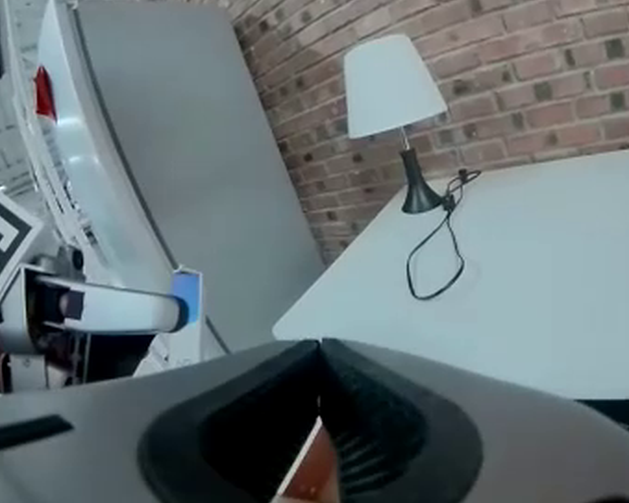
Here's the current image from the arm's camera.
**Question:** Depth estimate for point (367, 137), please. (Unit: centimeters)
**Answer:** 77.3 cm

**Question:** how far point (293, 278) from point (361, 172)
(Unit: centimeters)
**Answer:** 41.9 cm

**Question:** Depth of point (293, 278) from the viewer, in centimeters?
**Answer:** 95.0 cm

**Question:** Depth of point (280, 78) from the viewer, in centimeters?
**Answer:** 81.9 cm

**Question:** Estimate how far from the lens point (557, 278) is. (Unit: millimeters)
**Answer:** 264 mm

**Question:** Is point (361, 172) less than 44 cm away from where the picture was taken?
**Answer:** no

